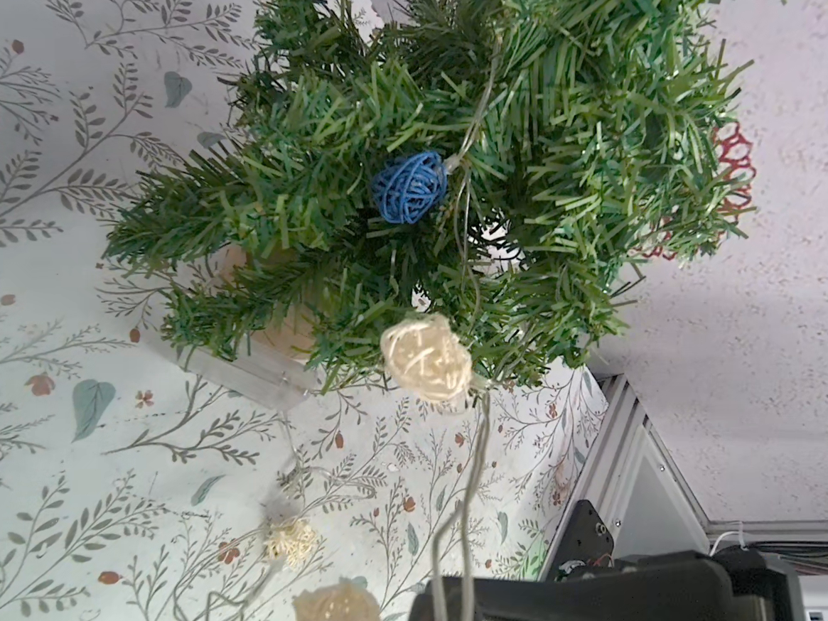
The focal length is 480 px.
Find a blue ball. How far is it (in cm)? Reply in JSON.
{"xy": [409, 182], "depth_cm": 18.1}
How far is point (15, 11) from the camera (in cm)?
29.2
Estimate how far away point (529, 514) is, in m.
0.482
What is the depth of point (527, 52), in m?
0.173
